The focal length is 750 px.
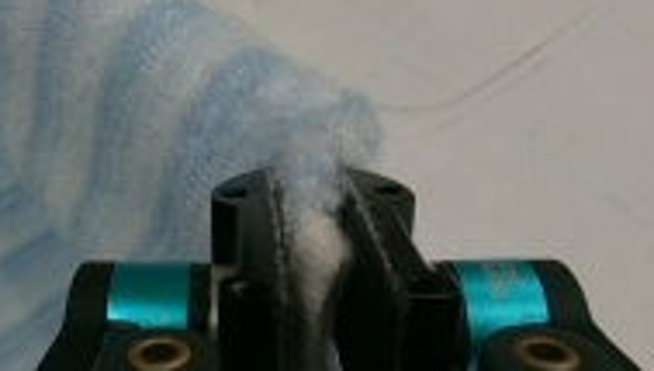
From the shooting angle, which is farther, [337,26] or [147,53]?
[337,26]

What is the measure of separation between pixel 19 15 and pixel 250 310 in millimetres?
119

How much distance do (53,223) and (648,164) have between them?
0.527 ft

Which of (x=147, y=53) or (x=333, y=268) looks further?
(x=147, y=53)

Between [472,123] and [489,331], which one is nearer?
[489,331]

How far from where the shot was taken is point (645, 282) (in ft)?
0.634

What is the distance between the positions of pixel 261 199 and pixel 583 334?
0.039 metres

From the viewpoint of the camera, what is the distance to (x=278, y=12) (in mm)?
253

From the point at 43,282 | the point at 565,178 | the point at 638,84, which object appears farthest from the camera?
the point at 638,84

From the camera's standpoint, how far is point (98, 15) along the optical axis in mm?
154

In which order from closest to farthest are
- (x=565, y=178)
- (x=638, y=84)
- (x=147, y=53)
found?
(x=147, y=53) < (x=565, y=178) < (x=638, y=84)

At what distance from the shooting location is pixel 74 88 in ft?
0.517

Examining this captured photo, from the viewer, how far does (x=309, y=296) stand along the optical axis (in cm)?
9.3

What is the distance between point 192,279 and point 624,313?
137 mm

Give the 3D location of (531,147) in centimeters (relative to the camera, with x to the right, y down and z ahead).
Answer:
(5.6, -1.0, 22.0)

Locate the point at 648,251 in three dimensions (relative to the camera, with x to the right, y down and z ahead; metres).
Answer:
(0.079, 0.017, 0.200)

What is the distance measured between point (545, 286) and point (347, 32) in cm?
17.4

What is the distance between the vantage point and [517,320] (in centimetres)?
8.3

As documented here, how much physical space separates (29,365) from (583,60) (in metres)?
0.185

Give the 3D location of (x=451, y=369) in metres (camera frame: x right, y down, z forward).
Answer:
(0.013, 0.019, 0.079)

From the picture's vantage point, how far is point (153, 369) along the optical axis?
65 millimetres

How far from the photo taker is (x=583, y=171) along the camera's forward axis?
0.215m

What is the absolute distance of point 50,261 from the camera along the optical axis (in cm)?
18.1
